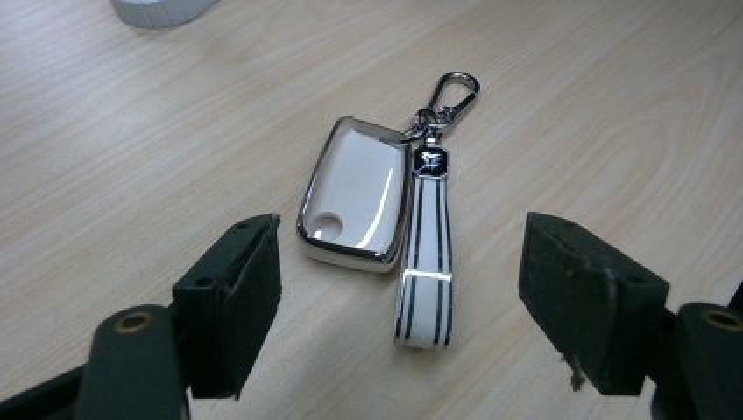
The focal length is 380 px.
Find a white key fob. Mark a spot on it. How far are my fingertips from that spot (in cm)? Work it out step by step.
Where the fingertips would meet: at (404, 235), depth ≈ 11.4 cm
White key fob: at (351, 216), depth ≈ 15.0 cm
Ahead = object depth - fingertip depth = 15.0 - 11.4 = 3.6 cm
Right of the fingertips ≈ -1.8 cm
Down from the fingertips ≈ -0.5 cm
Total distance = √(ahead² + right² + down²) = √(3.6² + (-1.8)² + (-0.5)²) = 4.1 cm
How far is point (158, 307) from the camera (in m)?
0.07
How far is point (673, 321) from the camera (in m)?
0.06
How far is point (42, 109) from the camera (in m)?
0.19
